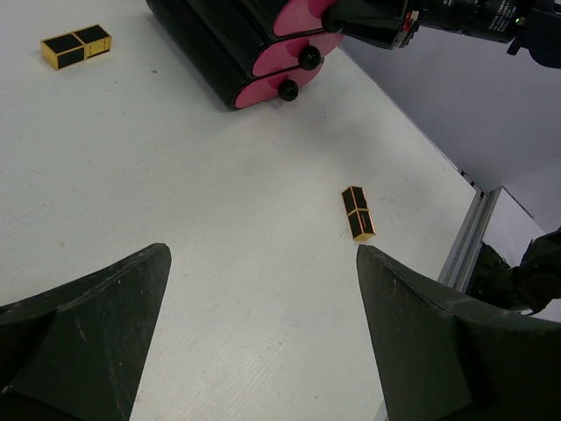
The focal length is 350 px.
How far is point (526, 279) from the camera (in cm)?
45.6
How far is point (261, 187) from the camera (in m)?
0.440
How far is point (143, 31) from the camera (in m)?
0.466
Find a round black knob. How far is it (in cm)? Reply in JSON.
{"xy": [289, 87], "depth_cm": 48.5}
